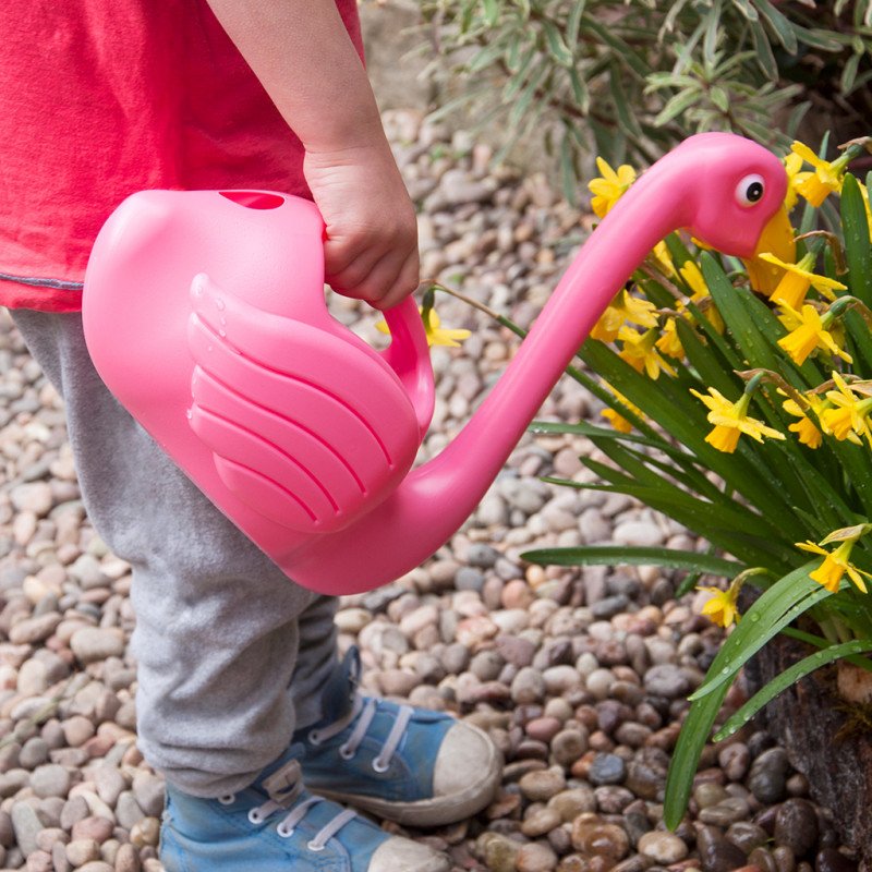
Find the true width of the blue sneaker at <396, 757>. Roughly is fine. 7 cm
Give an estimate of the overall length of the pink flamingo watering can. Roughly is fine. 35 cm
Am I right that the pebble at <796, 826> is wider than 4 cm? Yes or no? No
